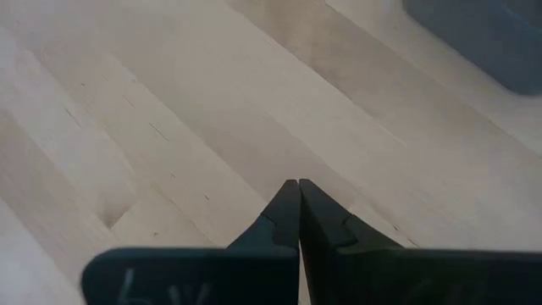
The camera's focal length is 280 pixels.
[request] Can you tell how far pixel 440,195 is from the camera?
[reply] about 17.7 cm
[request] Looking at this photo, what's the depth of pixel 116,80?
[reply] about 21.9 cm
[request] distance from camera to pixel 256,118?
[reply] about 20.0 cm
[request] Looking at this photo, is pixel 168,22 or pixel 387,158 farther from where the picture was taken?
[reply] pixel 168,22
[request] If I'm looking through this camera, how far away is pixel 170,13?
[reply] about 22.4 cm
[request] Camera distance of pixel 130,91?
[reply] about 21.6 cm
